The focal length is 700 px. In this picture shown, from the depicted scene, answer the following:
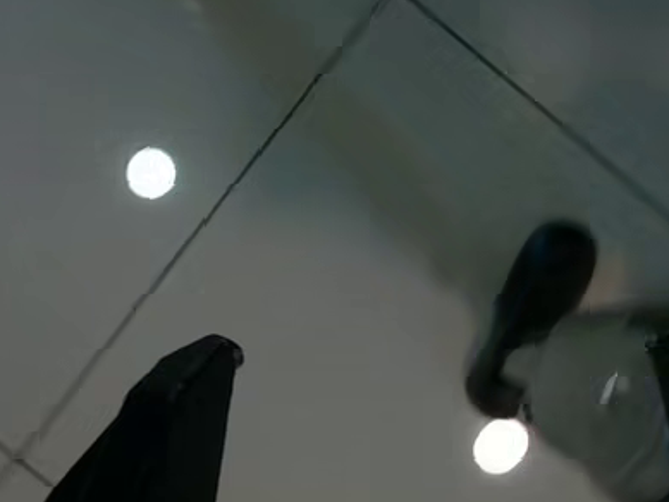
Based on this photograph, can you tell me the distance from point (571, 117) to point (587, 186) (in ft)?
0.201

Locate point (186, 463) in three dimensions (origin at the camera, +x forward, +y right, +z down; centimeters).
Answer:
(8.7, -1.8, 2.6)

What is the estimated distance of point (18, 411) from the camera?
67.5 centimetres

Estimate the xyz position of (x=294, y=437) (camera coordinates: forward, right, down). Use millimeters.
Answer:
(647, -36, 171)

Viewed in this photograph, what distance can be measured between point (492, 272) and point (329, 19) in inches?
10.23

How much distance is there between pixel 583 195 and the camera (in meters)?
0.605

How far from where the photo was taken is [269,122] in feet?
2.027

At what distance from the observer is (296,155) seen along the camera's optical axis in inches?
24.47

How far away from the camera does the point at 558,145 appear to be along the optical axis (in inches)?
23.81

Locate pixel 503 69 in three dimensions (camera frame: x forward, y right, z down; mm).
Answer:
(599, 145, -157)

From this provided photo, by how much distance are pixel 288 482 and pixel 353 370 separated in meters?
0.123

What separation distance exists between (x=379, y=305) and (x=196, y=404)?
54.8 centimetres

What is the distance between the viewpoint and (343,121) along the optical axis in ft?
2.014

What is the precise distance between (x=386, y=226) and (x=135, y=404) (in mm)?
544

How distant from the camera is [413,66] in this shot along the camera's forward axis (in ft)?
1.983

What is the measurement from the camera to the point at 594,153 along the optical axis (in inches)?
23.68

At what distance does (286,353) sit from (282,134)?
7.71 inches

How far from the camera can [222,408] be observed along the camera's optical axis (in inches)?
4.14
